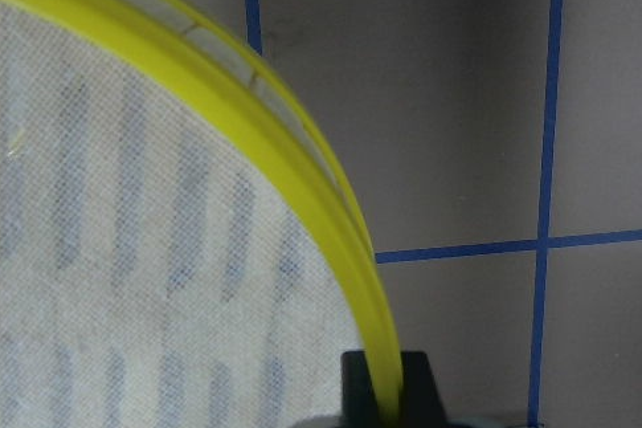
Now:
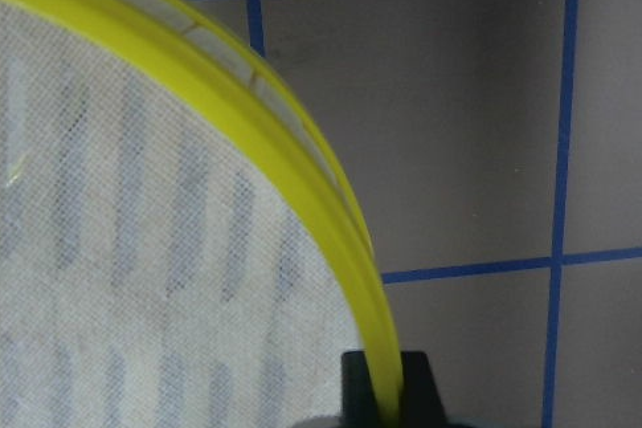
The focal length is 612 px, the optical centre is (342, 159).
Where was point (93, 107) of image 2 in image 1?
moved
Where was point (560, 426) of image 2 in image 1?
[547, 411]
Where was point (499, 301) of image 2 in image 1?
[487, 283]
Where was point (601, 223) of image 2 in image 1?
[586, 207]
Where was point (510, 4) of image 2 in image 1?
out of view
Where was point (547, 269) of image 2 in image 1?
[533, 252]
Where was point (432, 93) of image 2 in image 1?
[422, 76]
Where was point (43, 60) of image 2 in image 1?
moved
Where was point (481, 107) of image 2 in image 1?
[469, 92]
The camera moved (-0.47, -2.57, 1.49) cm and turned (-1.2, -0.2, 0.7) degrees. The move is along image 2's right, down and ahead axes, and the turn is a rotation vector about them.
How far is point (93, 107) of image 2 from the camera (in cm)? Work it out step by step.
Same point in image 1: it moved, so can't triangulate
Depth by eye ≈ 14.3 cm
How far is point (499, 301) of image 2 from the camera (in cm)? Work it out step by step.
Same point in image 1: (487, 283)
Lens distortion: small
Corrected for the turn = (487, 283) rotated by (1.2, 0.2, -0.7) degrees = (490, 268)
Disparity in y = 268 − 301 = -33 px
Pixels from centre = 268 − 159 = 109 px
Depth = (focal length × move down − pixels from centre × move ahead) / disparity = (612 × (-2.57) − 109 × 1.49) / (-33) = (-1572.84 − 162.41) / (-33) = -1735.25 / (-33) = 52.6 cm
